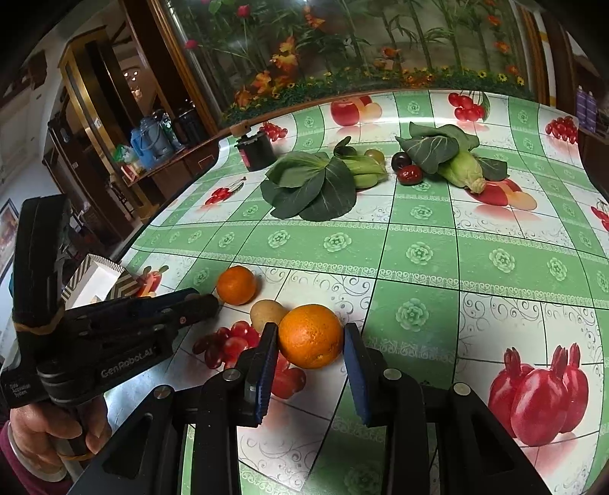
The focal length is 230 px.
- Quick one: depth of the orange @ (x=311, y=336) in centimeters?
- ~10.6 centimeters
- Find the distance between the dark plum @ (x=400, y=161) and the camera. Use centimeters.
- ~21.9 centimeters
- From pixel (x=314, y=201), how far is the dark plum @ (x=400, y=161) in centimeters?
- ~10.5 centimeters
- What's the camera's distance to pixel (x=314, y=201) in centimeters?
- ~22.9 centimeters
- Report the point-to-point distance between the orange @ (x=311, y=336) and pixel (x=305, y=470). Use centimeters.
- ~7.5 centimeters
